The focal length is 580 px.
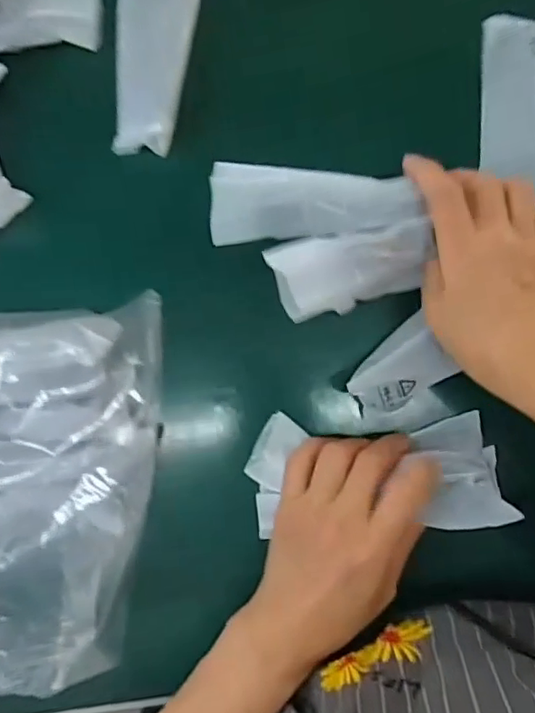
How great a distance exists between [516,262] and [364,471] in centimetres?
14.3

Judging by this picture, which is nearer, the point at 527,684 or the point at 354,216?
the point at 527,684

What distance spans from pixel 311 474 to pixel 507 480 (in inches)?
5.05

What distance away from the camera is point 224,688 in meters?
0.316

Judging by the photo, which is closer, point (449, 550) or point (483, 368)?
point (483, 368)

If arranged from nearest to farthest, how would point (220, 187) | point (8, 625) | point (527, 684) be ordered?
point (527, 684), point (8, 625), point (220, 187)

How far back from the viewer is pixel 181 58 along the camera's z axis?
37.3 cm

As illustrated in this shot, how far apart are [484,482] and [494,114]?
23.9 centimetres

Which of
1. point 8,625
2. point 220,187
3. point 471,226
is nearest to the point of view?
point 8,625

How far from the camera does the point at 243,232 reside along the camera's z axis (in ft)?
1.206

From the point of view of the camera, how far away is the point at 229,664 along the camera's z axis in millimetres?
322

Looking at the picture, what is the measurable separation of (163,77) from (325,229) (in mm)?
146

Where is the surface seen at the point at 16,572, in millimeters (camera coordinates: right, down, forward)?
(-123, 105, 287)

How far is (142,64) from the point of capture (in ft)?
1.206

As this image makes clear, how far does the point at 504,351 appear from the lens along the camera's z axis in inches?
12.58

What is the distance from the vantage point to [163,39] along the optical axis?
368mm

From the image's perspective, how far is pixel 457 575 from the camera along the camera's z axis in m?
0.375

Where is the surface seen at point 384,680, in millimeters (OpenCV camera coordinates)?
(56, 155, 285)

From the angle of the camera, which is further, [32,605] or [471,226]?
[471,226]

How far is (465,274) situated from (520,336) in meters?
0.045

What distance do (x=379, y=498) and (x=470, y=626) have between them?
2.98 inches

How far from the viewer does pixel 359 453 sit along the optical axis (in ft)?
1.105

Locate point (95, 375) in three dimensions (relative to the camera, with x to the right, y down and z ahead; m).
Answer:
(-0.096, 0.010, 0.321)
